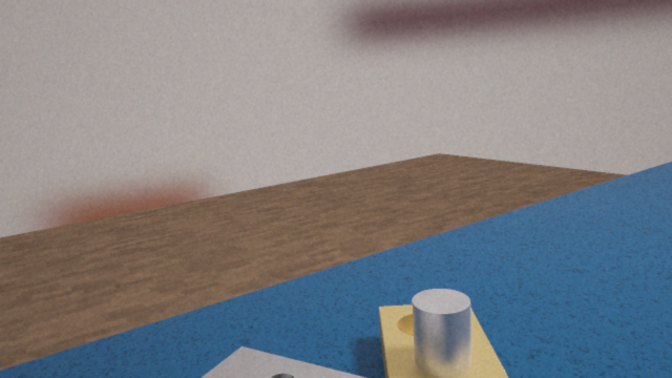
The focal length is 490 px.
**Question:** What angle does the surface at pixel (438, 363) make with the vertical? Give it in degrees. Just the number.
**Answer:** 0

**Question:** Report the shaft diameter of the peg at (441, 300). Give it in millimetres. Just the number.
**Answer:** 29

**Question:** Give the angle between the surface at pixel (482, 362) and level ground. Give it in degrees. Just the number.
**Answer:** 0

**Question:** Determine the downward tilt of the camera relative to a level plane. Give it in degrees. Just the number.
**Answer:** 12

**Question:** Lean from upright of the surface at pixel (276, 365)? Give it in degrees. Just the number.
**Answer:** 90

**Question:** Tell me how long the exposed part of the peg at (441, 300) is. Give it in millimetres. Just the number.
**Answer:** 34

